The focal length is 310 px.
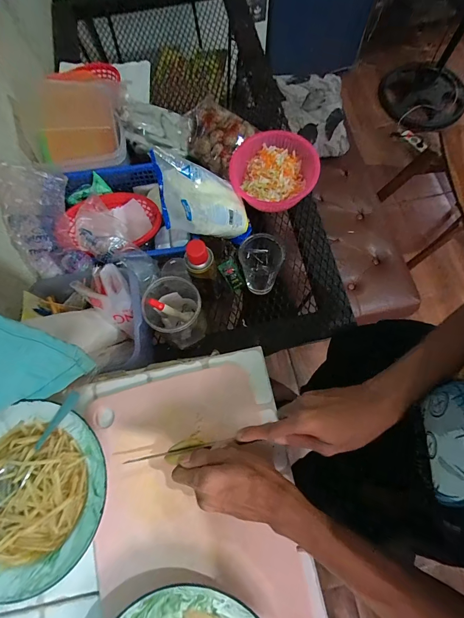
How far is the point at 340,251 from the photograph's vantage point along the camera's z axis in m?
1.033

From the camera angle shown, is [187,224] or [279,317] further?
[279,317]

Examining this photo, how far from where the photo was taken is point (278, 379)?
4.419 feet

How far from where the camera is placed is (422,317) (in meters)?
1.394

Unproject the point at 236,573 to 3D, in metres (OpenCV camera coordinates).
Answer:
(0.006, 0.318, 0.369)

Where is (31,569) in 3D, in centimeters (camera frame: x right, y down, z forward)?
(-23.7, 30.9, 36.4)

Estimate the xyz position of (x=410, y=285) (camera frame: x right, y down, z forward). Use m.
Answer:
(0.593, -0.079, 1.020)

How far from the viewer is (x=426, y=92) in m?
1.628

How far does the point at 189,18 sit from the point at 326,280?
917 millimetres

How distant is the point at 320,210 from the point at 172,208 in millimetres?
738

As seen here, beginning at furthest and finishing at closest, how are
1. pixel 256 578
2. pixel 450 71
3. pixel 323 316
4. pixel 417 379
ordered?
1. pixel 450 71
2. pixel 323 316
3. pixel 256 578
4. pixel 417 379

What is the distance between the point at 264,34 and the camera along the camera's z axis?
1423 millimetres

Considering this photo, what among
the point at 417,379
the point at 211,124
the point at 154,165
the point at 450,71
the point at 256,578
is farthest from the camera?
the point at 450,71

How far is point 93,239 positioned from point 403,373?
1.784 feet

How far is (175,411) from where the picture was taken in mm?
422

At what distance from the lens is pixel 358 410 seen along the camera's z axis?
1.105 ft

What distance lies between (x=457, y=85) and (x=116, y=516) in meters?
2.306

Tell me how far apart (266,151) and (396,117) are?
1.522m

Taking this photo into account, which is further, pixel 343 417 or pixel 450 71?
pixel 450 71

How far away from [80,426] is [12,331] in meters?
0.152

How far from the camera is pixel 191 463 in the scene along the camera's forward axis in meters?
0.347

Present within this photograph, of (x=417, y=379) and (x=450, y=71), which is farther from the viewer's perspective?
(x=450, y=71)

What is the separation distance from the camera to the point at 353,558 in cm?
29.2
